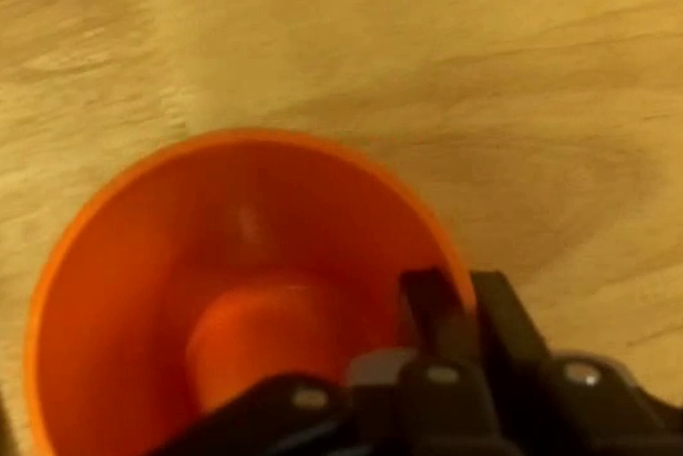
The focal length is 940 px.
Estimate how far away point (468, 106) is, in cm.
27.4
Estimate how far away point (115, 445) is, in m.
0.181
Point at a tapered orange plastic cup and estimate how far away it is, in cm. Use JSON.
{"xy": [228, 260], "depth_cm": 21.2}
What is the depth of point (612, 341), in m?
0.273
